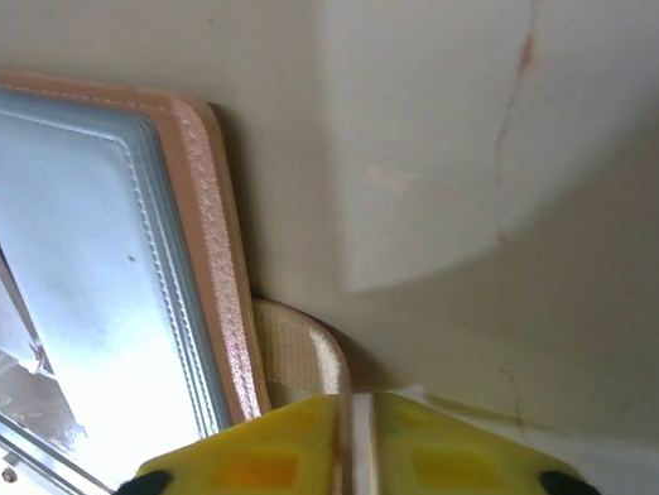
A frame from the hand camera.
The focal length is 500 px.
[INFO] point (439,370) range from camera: 8.2 cm.
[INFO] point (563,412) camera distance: 7.3 cm.
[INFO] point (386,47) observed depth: 6.0 cm.
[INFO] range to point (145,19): 7.8 cm.
